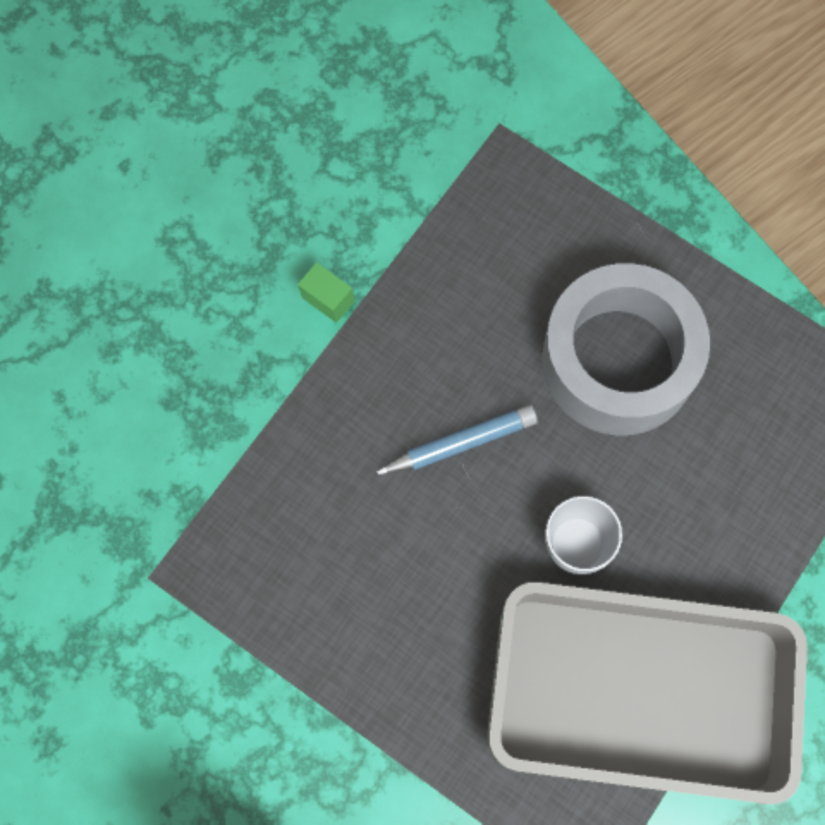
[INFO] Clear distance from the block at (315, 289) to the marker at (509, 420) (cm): 11.0 centimeters
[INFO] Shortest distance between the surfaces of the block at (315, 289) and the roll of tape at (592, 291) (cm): 14.0 centimeters
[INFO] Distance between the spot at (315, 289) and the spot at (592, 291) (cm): 19.3 centimeters
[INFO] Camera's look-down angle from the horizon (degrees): 74°
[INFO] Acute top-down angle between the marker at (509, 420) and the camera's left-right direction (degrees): 21°
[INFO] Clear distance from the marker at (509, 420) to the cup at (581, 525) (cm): 6.7 centimeters
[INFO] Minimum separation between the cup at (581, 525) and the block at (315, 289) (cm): 20.9 centimeters
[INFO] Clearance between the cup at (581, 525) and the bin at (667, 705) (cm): 1.2 centimeters
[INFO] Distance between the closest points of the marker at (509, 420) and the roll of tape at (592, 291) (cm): 1.8 centimeters
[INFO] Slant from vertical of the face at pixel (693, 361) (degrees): 89°
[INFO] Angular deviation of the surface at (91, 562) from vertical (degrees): 90°
